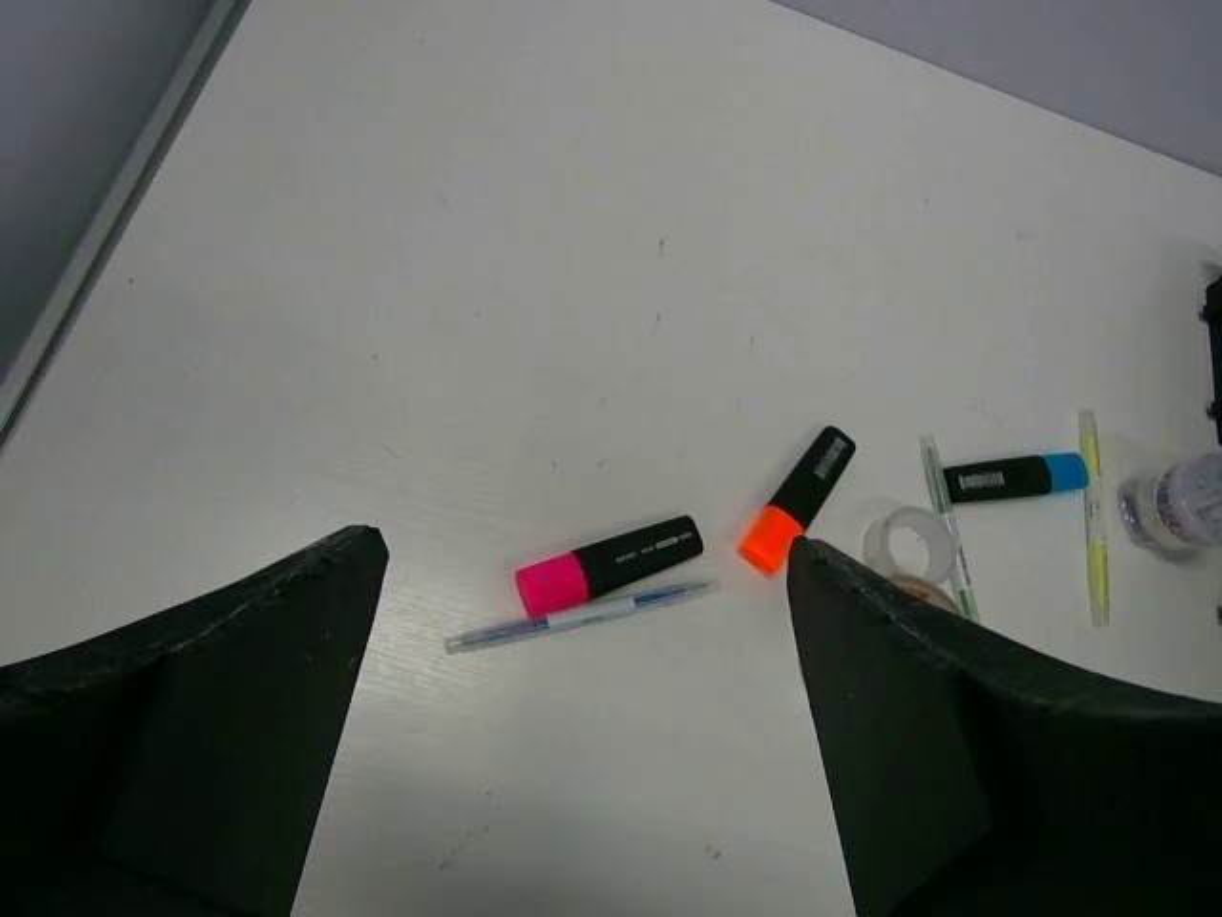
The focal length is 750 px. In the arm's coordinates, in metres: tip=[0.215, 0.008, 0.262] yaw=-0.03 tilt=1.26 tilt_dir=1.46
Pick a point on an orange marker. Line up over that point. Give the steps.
Orange marker: pixel (787, 516)
Spot straight below the gripper: (477, 671)
Gap right in the picture ≈ 0.167 m
Gap up in the picture ≈ 0.090 m
Picture right, in the arm's axes = (cos(yaw), sin(yaw)) = (cos(-0.03), sin(-0.03)) = (1.000, -0.030)
Picture up, in the arm's axes = (-sin(yaw), cos(yaw)) = (0.030, 1.000)
Move = gap right · picture right + gap up · picture up = 0.167 · (1.000, -0.030) + 0.090 · (0.030, 1.000) = (0.170, 0.085) m
Goal = tip + move = (0.215, 0.008) + (0.170, 0.085) = (0.385, 0.093) m
Length of the move = √(0.170² + 0.085²) = 0.190 m
Lined up before the move (within 0.02 m)? 0.190 ≥ 0.02, so no
